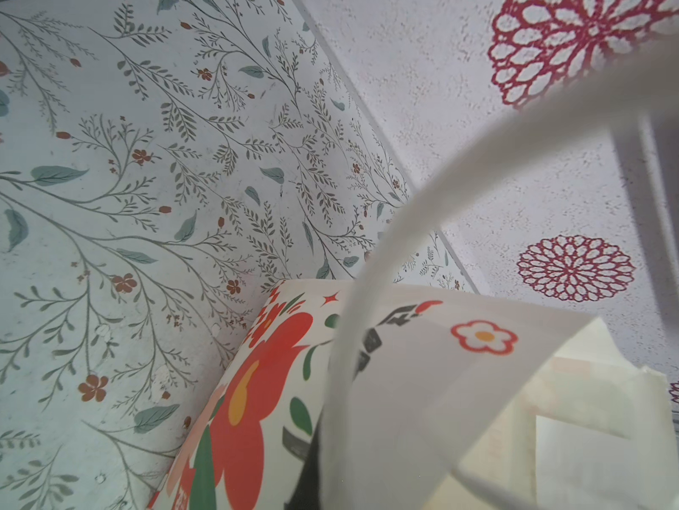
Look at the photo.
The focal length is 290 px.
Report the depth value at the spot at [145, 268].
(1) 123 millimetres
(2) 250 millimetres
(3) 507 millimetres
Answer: 2
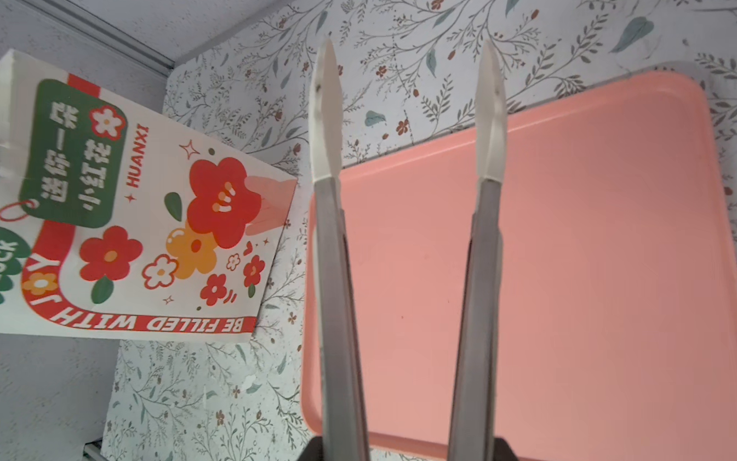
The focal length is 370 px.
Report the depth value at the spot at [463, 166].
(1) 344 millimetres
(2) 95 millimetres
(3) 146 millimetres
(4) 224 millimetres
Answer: 1
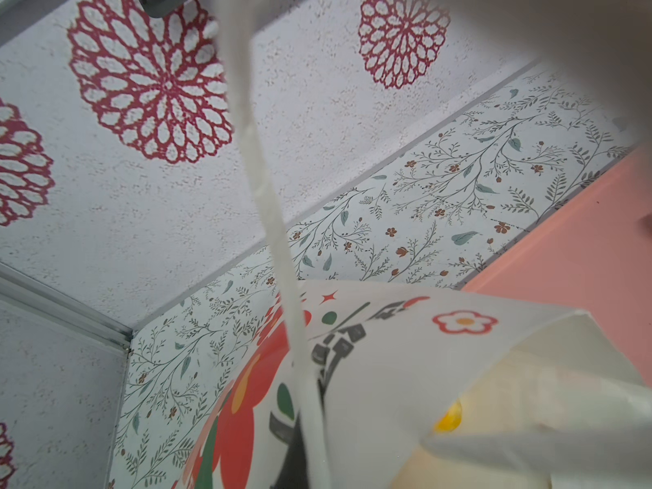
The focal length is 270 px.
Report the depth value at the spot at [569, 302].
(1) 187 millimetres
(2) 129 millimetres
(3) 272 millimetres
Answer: 3
